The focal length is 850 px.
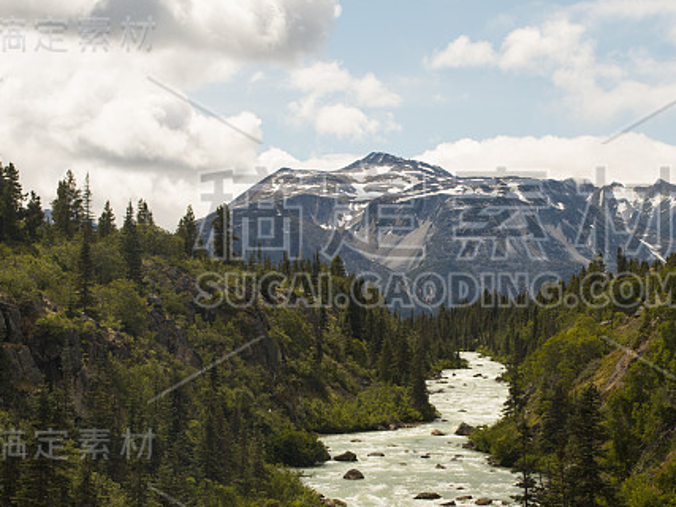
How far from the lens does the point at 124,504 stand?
2093 inches

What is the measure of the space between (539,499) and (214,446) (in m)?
36.2

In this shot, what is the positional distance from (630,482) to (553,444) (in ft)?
20.3

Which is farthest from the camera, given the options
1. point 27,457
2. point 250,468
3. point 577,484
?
point 250,468

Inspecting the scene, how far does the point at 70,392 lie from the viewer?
231 feet

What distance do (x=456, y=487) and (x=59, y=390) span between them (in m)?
36.4

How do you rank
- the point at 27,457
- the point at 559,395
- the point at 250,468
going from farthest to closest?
the point at 250,468 > the point at 559,395 > the point at 27,457

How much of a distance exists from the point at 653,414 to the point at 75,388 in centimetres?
4496

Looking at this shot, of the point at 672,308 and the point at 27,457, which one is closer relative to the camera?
the point at 27,457

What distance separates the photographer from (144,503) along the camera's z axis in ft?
174

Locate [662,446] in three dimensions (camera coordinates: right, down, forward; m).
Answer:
(21.60, 12.84, 55.11)

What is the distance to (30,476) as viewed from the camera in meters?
42.5

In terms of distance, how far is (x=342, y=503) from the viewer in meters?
74.5

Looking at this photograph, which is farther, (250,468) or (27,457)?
(250,468)

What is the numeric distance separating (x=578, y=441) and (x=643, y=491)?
19.4 feet

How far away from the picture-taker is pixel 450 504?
71.7 metres

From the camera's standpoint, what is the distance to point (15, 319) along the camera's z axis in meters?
71.2

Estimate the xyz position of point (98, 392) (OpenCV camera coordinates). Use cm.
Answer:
(-1701, 995, 6399)

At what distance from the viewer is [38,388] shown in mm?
65846

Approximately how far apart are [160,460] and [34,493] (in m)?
20.2

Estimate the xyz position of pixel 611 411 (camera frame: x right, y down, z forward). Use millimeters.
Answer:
(21296, 12275, 64722)

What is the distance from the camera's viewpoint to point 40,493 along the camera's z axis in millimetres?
42379

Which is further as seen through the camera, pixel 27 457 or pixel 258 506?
pixel 258 506
